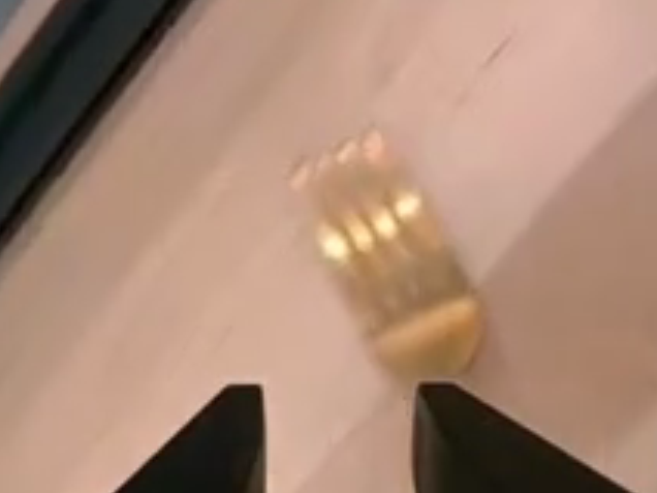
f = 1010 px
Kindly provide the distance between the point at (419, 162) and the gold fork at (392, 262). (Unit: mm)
25 mm
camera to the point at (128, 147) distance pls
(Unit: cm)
25.5 cm
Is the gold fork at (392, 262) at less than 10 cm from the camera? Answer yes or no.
no
